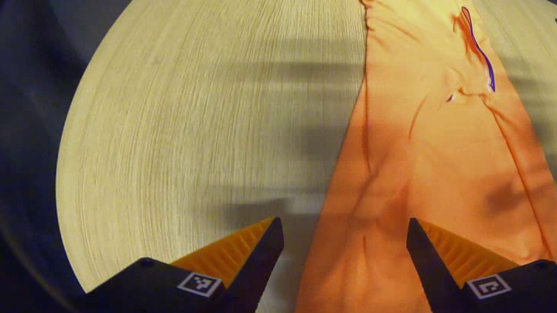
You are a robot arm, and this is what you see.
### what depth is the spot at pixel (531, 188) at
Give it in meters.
0.149 m

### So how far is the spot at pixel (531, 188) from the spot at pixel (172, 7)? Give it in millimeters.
550 mm

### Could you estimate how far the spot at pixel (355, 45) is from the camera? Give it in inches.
9.3 in

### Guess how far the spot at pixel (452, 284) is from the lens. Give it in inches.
2.8 in

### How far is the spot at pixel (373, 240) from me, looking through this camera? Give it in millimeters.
174 mm

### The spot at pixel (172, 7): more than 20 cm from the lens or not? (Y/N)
Y

